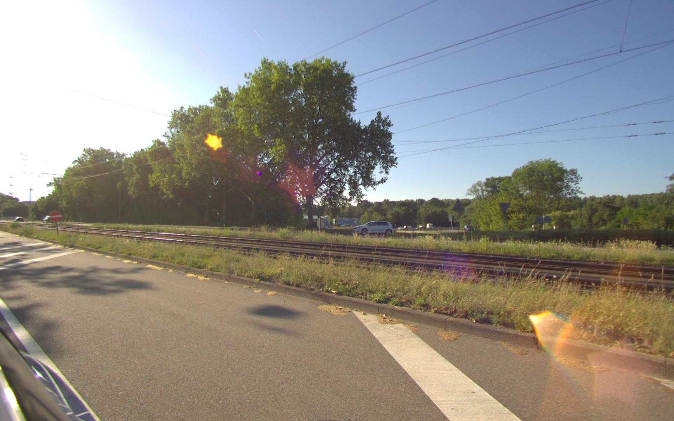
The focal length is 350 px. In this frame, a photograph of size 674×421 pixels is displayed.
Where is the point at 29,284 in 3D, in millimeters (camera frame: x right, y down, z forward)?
(-6842, 1652, 7933)

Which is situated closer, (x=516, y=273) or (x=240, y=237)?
(x=516, y=273)

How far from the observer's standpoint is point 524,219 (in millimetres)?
76790

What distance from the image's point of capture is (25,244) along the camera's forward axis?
788 inches

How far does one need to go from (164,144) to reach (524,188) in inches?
2893

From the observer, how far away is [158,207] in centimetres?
6379

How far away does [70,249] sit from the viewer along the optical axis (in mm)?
15894

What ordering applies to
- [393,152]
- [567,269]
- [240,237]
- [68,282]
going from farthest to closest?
[393,152] → [240,237] → [567,269] → [68,282]

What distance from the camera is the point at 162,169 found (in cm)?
5438

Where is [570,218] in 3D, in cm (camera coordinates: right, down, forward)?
(4317, 157, 6339)

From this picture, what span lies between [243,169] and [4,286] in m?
41.6

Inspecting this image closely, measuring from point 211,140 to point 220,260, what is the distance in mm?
37786

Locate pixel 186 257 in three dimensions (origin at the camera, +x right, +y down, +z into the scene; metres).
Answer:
(-4.23, 1.37, 10.18)

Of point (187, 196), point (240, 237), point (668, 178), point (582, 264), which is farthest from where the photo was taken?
point (187, 196)

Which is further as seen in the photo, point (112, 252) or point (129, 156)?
point (129, 156)

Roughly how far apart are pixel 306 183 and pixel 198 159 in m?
12.7

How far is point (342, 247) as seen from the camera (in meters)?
15.3

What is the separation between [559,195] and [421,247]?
80.7 m

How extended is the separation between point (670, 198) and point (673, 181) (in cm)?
312

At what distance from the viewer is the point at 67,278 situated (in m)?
8.49

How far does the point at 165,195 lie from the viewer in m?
59.3

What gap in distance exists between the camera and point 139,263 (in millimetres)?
10683

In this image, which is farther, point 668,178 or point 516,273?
point 668,178
